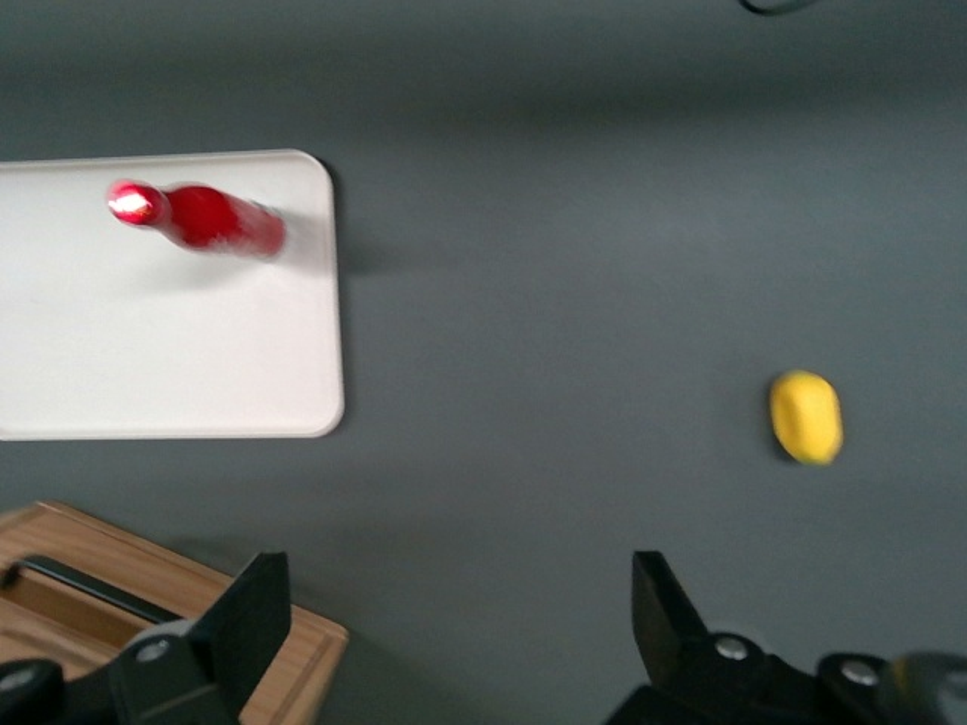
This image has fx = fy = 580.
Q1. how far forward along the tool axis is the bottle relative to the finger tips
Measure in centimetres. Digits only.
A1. 27.8

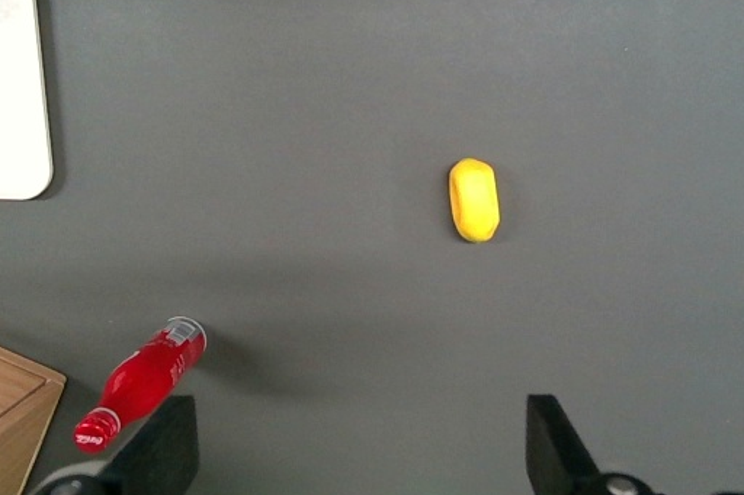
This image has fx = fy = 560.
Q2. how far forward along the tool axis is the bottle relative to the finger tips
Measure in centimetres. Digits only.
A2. 31.9

